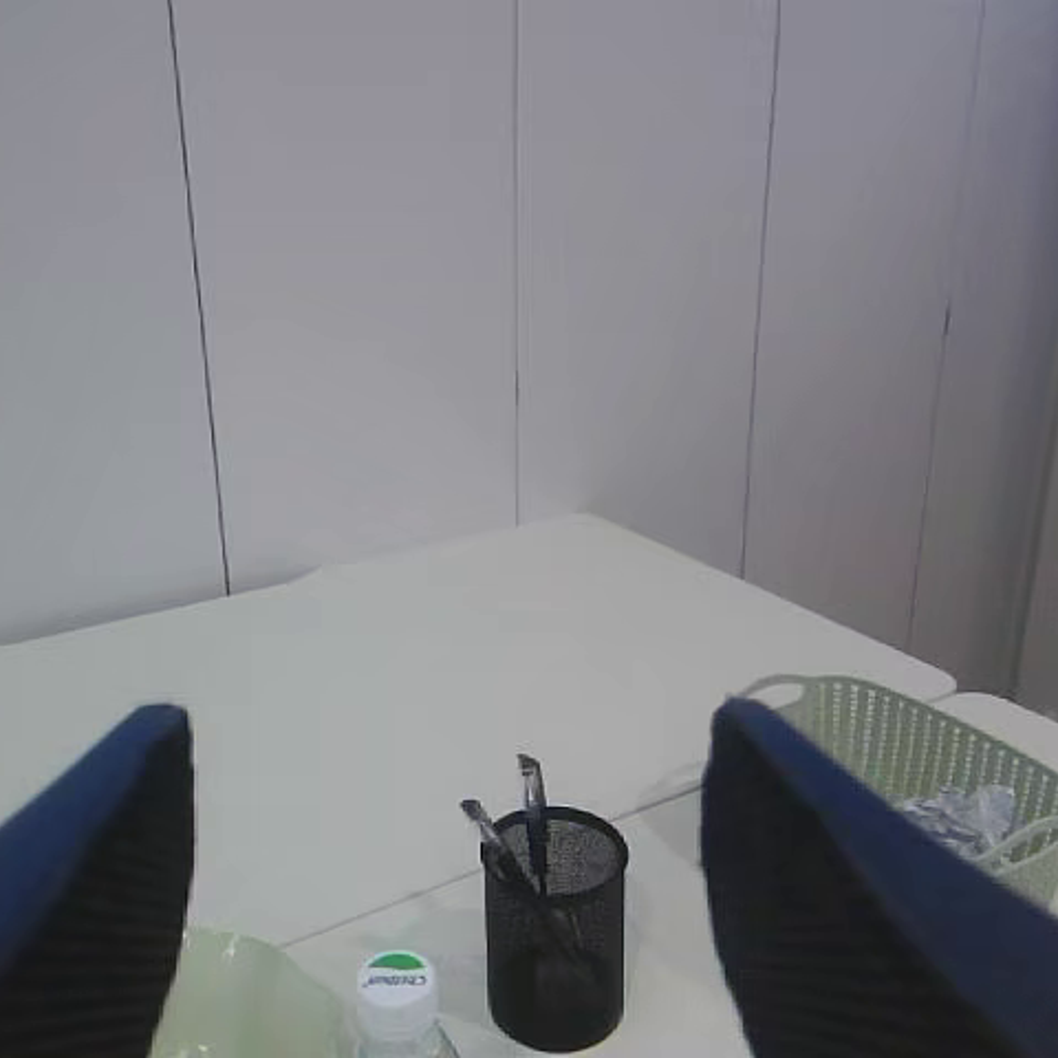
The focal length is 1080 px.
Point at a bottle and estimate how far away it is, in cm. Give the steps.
Pixel: (400, 1026)
Edges: (358, 1003), (437, 1003)
Size in the image = 437 - 358 = 79 px
Physical size ~ 3.0 cm
Depth = focal length * physical size / size in the image = 1080 * 3.0 / 79 = 41.0 cm
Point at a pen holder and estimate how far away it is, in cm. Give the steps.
Pixel: (556, 942)
Edges: (486, 927), (623, 932)
Size in the image = sqrt((623 - 486)**2 + (932 - 927)**2) = 137 px
Physical size ~ 7.6 cm
Depth = focal length * physical size / size in the image = 1080 * 7.6 / 137 = 59.9 cm
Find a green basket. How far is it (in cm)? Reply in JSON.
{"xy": [909, 750], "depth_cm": 79.6}
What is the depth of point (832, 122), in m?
1.532
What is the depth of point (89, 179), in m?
1.088
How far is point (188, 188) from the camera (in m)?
1.136
